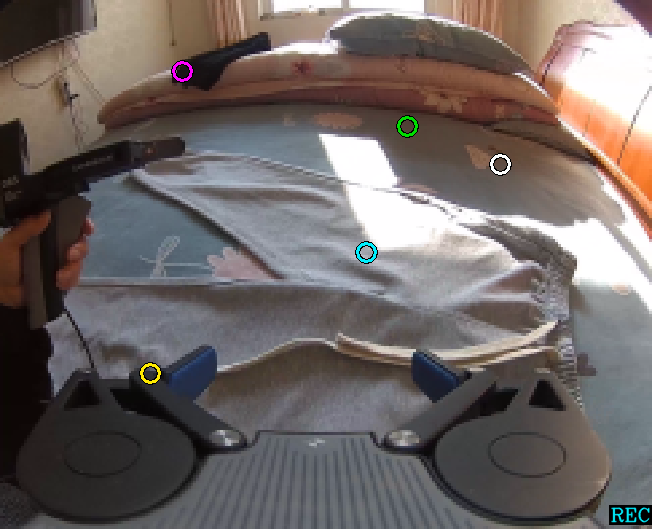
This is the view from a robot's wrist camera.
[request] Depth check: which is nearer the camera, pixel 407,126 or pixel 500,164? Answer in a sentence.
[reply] That's pixel 500,164.
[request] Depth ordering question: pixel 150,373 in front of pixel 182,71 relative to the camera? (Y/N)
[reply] Y
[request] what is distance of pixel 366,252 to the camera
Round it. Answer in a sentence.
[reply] I'd say 40cm.
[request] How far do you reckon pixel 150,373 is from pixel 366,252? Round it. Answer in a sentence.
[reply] My estimate is 35cm.
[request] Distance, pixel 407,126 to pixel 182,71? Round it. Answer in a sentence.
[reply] That's roughly 81cm.
